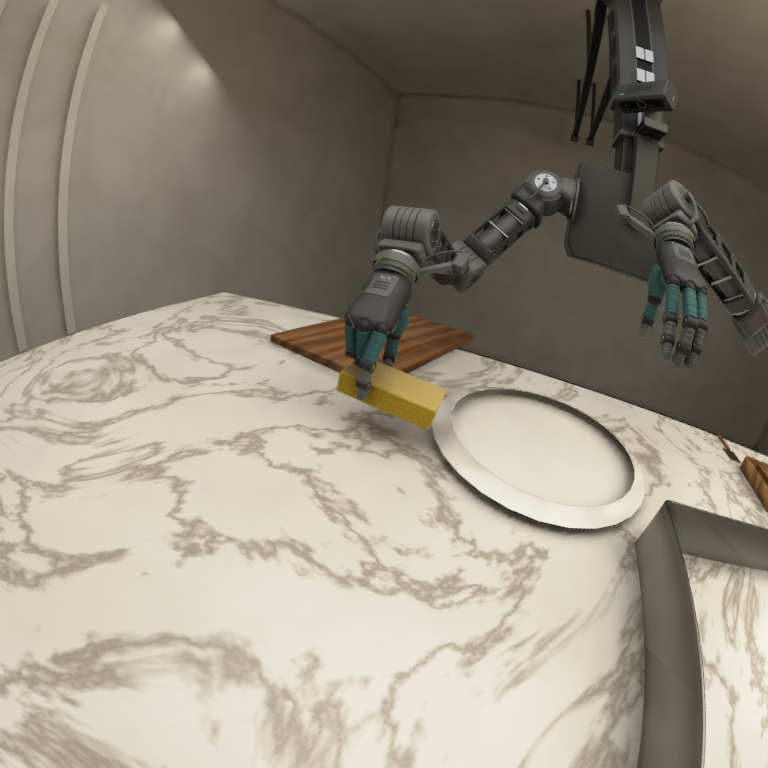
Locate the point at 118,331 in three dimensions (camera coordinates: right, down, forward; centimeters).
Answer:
(-69.3, -13.7, 68.6)

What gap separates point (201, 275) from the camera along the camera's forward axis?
1859mm

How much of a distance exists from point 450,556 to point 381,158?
4029 millimetres

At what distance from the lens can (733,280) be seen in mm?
323

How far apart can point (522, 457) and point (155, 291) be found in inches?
78.60

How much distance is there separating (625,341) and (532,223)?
320.4 centimetres

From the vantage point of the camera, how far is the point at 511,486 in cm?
35.8

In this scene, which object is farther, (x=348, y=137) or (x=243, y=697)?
(x=348, y=137)

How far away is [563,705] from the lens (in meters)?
0.146

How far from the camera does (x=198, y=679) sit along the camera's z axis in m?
0.146

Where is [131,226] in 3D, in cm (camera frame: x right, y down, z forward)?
(-132.6, -82.7, 129.4)

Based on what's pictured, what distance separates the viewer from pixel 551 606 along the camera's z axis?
0.235 metres

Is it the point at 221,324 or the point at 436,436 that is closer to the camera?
the point at 436,436

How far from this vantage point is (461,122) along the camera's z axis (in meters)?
2.896

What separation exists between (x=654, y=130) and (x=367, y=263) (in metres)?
3.564

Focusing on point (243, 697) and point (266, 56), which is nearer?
point (243, 697)

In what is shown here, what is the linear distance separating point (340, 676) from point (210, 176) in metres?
2.305

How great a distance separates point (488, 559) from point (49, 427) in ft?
2.013

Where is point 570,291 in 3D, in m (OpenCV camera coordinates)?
(1.975, -0.980, 3.121)

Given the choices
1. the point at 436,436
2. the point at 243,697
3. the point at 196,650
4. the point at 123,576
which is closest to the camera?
the point at 243,697

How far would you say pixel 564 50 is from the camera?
1.363 m

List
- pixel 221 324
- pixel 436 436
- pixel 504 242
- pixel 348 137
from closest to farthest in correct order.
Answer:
1. pixel 436 436
2. pixel 504 242
3. pixel 221 324
4. pixel 348 137

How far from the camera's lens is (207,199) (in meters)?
1.670
